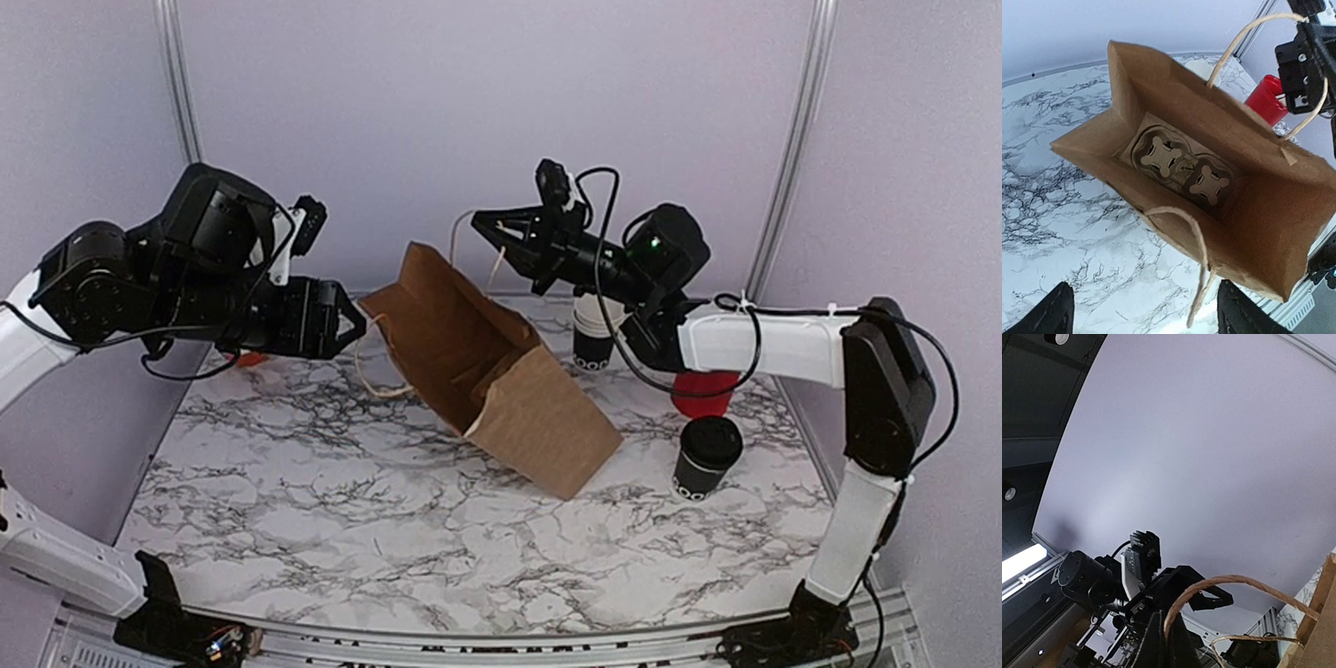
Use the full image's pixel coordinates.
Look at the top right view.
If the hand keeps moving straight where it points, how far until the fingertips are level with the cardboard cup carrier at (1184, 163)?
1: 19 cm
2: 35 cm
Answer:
2
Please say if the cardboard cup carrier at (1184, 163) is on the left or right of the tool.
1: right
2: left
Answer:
1
